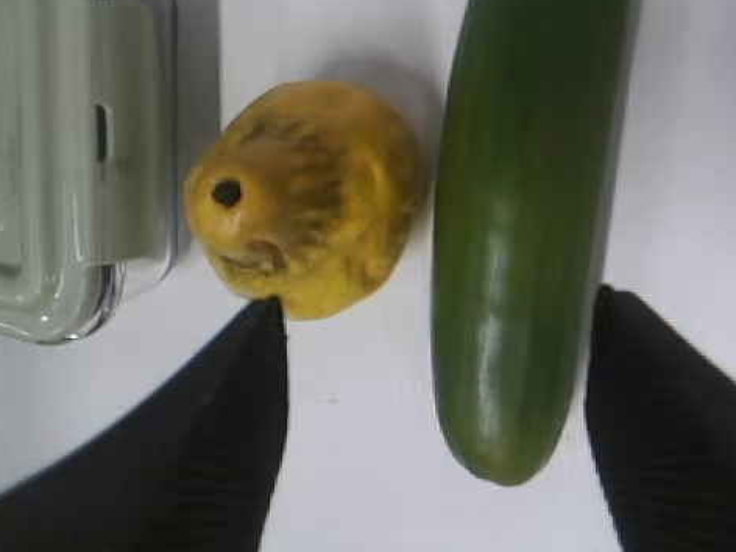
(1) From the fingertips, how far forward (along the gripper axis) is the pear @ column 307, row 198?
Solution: 3.0 inches.
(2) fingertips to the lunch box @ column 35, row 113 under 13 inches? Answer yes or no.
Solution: yes
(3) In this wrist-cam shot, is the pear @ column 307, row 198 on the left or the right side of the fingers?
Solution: Left, as far as I can tell.
